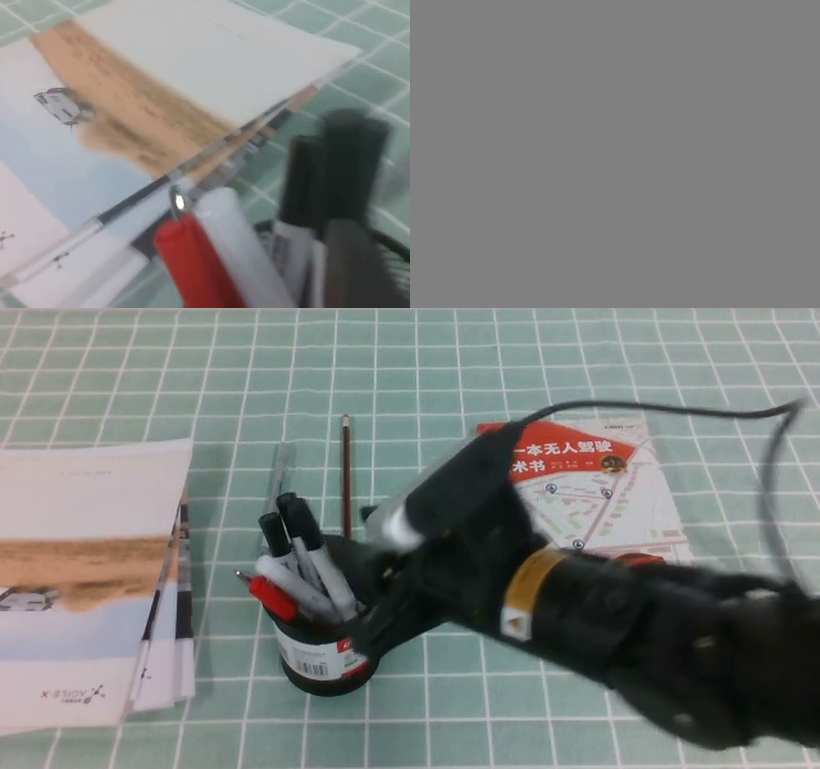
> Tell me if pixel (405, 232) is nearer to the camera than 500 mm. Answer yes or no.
Yes
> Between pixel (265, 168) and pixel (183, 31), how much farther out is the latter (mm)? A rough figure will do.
About 61 mm
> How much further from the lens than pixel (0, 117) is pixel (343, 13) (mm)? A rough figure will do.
About 116 mm
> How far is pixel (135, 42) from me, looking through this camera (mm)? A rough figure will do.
About 427 mm
